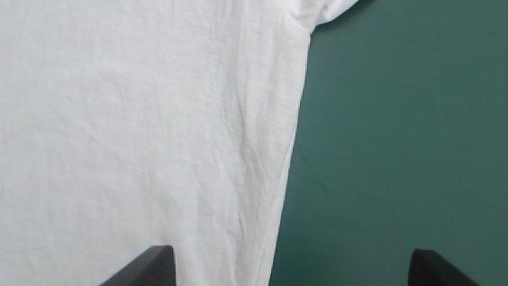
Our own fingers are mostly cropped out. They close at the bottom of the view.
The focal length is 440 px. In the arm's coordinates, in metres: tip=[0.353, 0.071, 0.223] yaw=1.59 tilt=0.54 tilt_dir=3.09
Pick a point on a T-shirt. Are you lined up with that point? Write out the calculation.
T-shirt: pixel (135, 102)
Going straight down, the gripper lands at: (277, 258)
Offset right in the picture ≈ -0.086 m
Offset up in the picture ≈ 0.089 m
Picture right, in the arm's axes = (cos(yaw), sin(yaw)) = (cos(1.59), sin(1.59)) = (-0.019, 1.000)
Picture up, in the arm's axes = (-sin(yaw), cos(yaw)) = (-1.000, -0.019)
Move = offset right × picture right + offset up × picture up = -0.086 × (-0.019, 1.000) + 0.089 × (-1.000, -0.019) = (-0.087, -0.088) m
Goal = tip + move = (0.353, 0.071) + (-0.087, -0.088) = (0.266, -0.017) m
Distance to move = √((-0.087)² + (-0.088)²) = 0.124 m
Lined up (within 0.02 m)? 0.124 ≥ 0.02, so no
